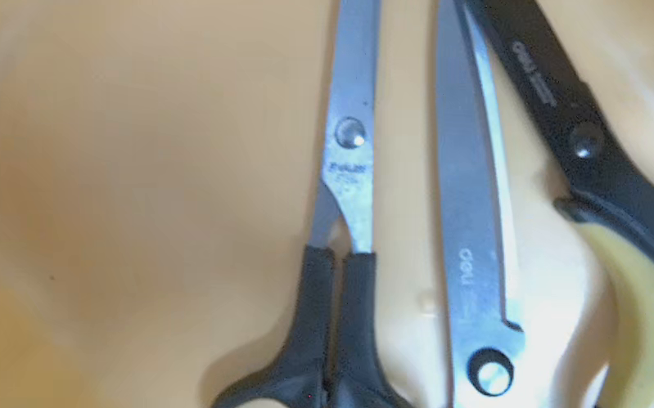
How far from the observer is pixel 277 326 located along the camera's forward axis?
0.14m

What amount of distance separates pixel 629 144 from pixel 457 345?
0.06m

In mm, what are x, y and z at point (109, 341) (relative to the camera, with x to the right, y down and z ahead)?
(-56, 32, 149)

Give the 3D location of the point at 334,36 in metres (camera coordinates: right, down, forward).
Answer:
(0.002, -0.036, 0.123)

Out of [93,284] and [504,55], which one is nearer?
[504,55]

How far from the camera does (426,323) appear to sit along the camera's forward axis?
0.14 meters

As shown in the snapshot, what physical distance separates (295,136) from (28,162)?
67mm

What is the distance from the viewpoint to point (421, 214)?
0.431ft

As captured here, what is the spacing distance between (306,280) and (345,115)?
3.7 centimetres

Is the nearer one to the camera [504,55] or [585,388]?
[504,55]

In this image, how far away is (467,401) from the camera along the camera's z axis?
5.43 inches

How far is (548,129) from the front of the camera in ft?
0.39

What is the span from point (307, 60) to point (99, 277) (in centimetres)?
7.4

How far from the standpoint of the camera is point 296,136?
0.425ft

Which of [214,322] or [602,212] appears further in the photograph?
[214,322]

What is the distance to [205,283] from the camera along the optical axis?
142 mm

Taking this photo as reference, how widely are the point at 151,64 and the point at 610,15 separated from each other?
0.348 feet

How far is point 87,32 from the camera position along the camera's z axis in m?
0.13

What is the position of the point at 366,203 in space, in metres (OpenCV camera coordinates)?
(0.009, -0.001, 0.129)

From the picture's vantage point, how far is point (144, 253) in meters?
0.14

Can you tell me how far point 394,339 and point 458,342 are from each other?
0.01 meters
